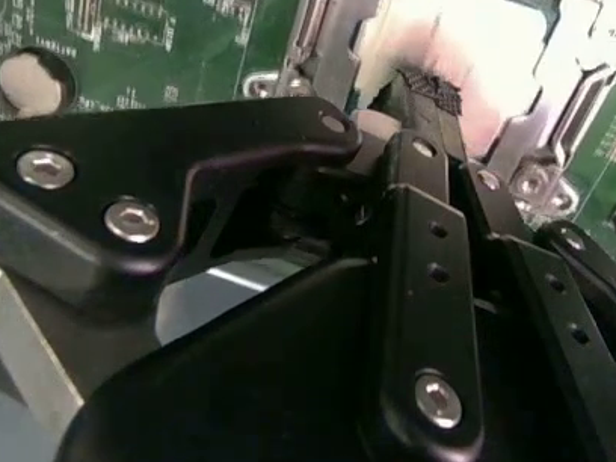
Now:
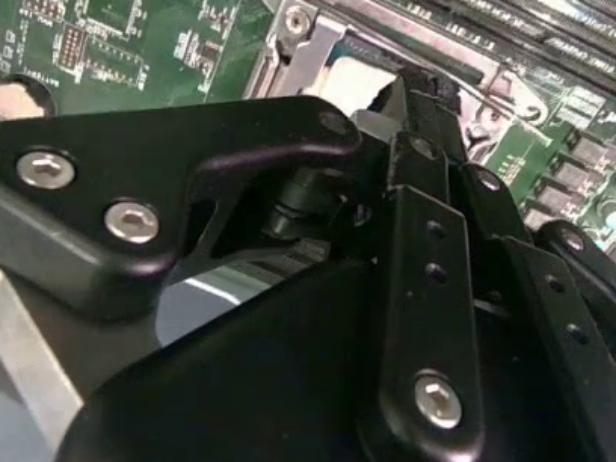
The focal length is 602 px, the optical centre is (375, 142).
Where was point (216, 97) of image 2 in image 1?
[256, 49]
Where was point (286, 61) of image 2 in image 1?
out of view
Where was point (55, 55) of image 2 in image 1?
[68, 18]
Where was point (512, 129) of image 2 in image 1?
out of view
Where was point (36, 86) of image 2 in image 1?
[51, 58]
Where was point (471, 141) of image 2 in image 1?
[583, 73]
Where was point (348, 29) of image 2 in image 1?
out of view
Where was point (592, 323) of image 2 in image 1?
on the gripper
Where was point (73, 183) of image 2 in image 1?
on the gripper
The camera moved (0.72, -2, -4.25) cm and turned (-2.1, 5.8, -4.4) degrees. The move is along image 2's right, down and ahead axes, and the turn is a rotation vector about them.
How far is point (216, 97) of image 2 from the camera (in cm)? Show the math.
Match in image 1: (256, 49)
Lens distortion: small
With the camera's turn undone = (256, 49) rotated by (2.1, -5.8, 4.4) degrees = (199, 12)
Parallax in y = 12 − 97 = -85 px
Pixels from centre = 12 − 142 = -130 px
Depth = (focal length × move down − pixels from centre × move ahead) ÷ parallax = (602 × (-2) − (-130) × (-4.25)) ÷ (-85) = (-1204 − 552.5) ÷ (-85) = -1756.5 ÷ (-85) = 20.7 cm
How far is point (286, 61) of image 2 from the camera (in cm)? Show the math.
Match in image 1: out of view, so can't triangulate
Estimated depth ≈ 19.4 cm
